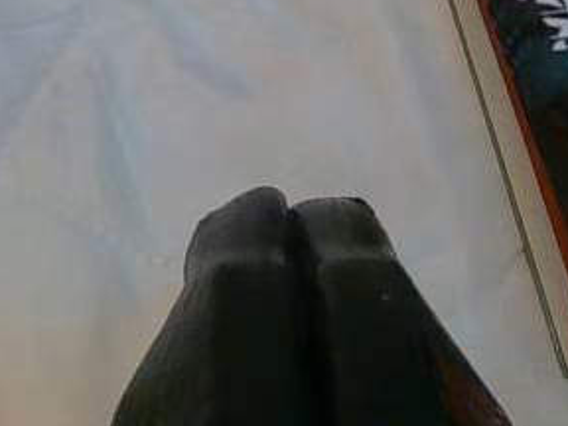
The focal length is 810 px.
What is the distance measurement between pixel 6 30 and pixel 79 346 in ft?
0.25

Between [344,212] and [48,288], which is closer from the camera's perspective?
[344,212]

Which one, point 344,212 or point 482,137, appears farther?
point 482,137

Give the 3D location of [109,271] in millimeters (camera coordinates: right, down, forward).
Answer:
(-35, 12, 158)

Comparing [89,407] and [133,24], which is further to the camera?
[133,24]

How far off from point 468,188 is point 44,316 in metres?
0.09

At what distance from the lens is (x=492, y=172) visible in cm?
16.8

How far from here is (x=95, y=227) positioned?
0.16m

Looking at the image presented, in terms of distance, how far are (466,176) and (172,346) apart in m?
0.11

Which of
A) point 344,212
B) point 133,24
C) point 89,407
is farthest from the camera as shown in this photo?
point 133,24

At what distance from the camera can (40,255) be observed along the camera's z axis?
0.16m

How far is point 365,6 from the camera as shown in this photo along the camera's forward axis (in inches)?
7.18

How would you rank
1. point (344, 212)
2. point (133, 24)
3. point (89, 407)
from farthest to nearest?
point (133, 24) → point (89, 407) → point (344, 212)

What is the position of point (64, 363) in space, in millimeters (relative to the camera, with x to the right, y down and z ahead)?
(-42, 28, 151)

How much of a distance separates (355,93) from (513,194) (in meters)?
0.04

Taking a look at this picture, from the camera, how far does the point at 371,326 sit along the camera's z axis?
69 millimetres

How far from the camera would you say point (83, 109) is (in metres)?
0.17

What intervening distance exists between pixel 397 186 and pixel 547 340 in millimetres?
40

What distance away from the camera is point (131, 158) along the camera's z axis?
0.17 m

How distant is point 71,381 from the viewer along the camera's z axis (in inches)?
5.92

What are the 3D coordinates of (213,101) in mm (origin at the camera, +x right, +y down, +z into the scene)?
(-15, -24, 172)

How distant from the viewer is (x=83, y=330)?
0.15m
